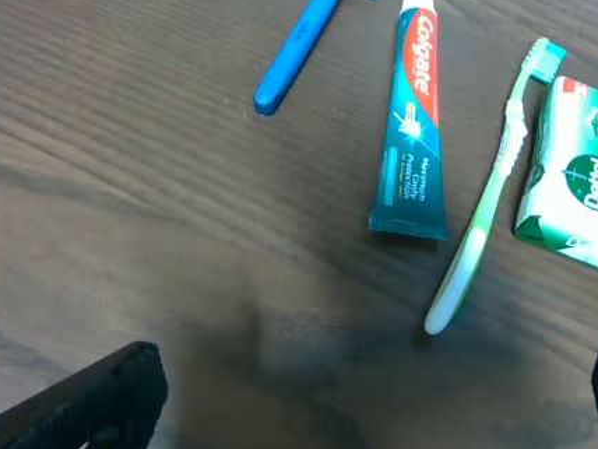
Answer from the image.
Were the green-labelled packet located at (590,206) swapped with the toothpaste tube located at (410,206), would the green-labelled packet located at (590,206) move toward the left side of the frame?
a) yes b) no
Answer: a) yes
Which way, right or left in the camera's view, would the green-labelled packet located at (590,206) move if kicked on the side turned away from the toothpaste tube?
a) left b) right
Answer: a) left
